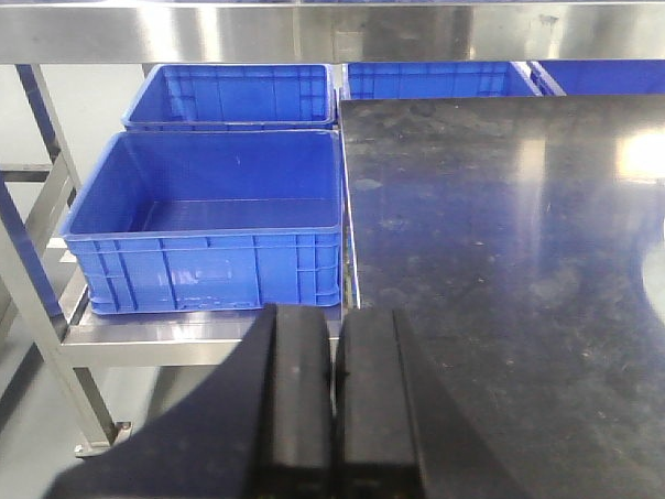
Seen from the camera, of pixel (564, 10) and pixel (326, 182) the further one is pixel (326, 182).
Between pixel (211, 116) and pixel (242, 246), the object deeper in the scene is pixel (211, 116).
In this photo, of pixel (593, 32) and pixel (191, 369), the one closer to the camera is pixel (593, 32).
The vector from pixel (191, 369) to pixel (564, 10) has a length of 1.05 meters.
